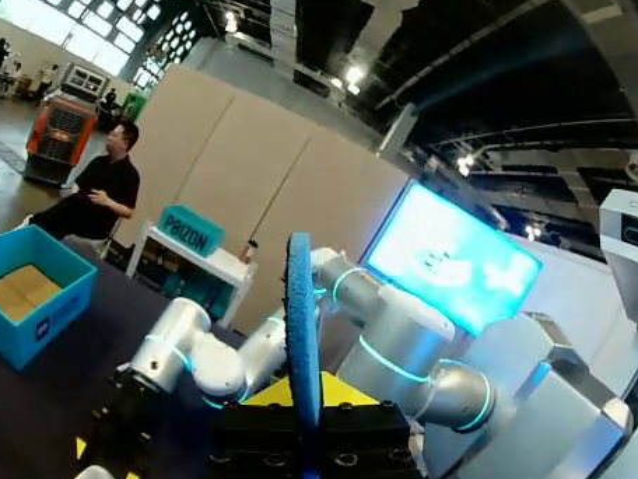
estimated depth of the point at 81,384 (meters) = 0.4
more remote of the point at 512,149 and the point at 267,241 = point at 512,149
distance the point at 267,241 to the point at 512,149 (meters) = 5.3
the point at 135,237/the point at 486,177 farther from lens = point at 486,177
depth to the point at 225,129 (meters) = 2.2
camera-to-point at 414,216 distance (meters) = 1.9
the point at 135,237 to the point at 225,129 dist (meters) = 1.2
